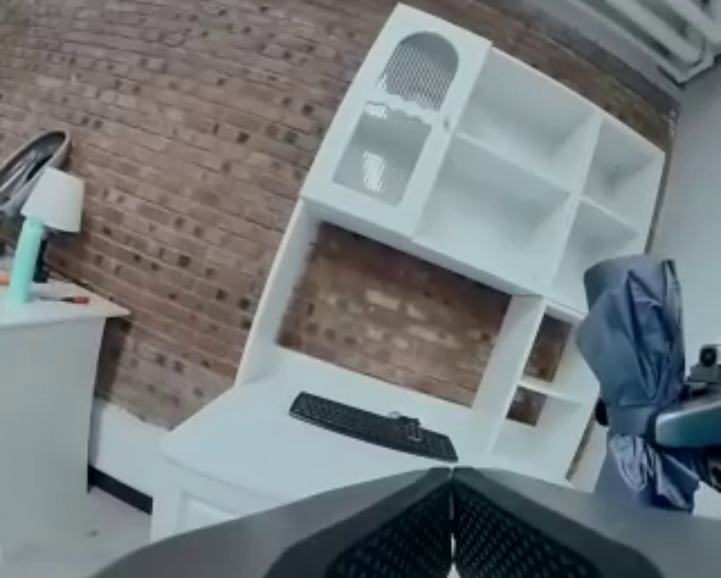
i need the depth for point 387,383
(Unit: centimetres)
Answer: 107.8 centimetres.
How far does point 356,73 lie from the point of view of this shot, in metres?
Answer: 1.154 metres.
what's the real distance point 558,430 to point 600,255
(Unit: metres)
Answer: 0.634 metres.
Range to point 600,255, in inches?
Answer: 38.9 inches.
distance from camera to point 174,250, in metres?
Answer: 1.172 metres.
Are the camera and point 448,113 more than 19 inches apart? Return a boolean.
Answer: True
